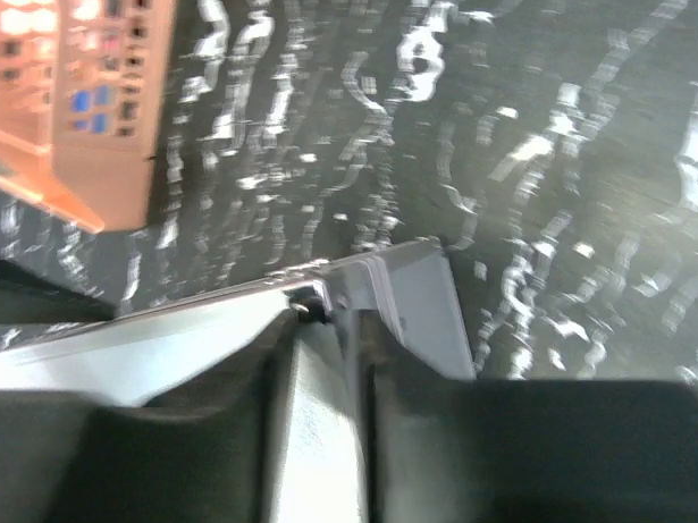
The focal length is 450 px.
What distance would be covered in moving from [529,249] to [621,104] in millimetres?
90

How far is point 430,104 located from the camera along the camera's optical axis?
0.916ft

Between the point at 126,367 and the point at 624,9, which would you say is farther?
the point at 624,9

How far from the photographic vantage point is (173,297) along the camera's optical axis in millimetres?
400

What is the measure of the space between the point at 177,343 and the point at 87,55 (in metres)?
0.248

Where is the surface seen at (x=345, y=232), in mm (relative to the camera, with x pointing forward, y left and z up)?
(317, 2, 21)

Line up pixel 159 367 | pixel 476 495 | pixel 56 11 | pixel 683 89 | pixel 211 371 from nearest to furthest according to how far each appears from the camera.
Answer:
pixel 476 495, pixel 211 371, pixel 159 367, pixel 683 89, pixel 56 11

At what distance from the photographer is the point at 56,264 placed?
18.46 inches

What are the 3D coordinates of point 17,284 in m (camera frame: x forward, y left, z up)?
(0.195, 0.146, -0.010)

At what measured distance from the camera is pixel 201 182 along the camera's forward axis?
0.367m

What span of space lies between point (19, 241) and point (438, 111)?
47.7 cm

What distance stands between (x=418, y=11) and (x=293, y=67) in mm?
94

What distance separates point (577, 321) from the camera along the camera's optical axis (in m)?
0.260

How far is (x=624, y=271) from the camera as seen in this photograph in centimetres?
24.6

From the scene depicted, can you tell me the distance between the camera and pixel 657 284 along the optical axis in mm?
240

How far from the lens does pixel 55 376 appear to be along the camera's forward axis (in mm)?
220

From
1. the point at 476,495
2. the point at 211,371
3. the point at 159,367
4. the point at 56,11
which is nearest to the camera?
the point at 476,495

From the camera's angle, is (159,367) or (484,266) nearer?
(159,367)

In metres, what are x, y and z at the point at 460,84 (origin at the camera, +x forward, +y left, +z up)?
(0.270, -0.067, 0.107)

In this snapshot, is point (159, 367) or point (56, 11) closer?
point (159, 367)

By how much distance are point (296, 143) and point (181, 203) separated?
12.5 cm

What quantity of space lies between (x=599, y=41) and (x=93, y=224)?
15.07 inches

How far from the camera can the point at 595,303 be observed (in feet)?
0.836
